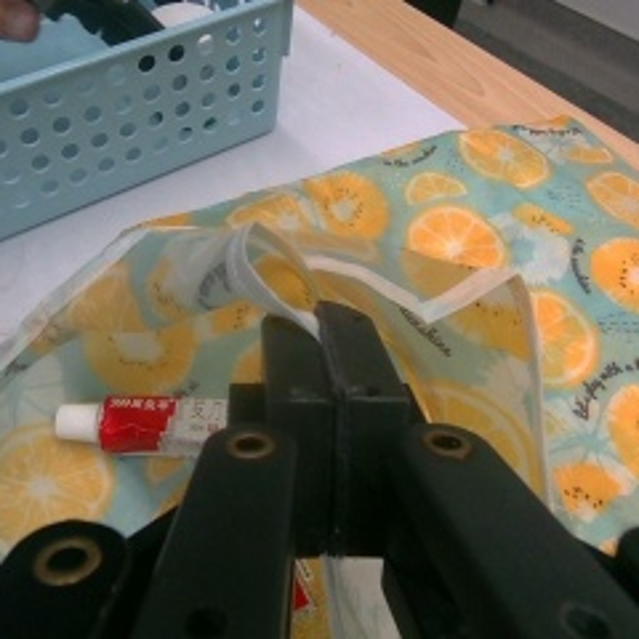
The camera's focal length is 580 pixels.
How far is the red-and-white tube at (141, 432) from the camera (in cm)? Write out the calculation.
True size: about 2.1 cm
Endpoints: (141, 398), (141, 453)
Apparent size = 453 - 398 = 55 px
Depth = focal length * true size / apparent size = 580 * 2.1 / 55 = 22.1 cm
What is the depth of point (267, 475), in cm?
6.7
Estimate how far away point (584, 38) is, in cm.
153.0
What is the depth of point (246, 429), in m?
0.076
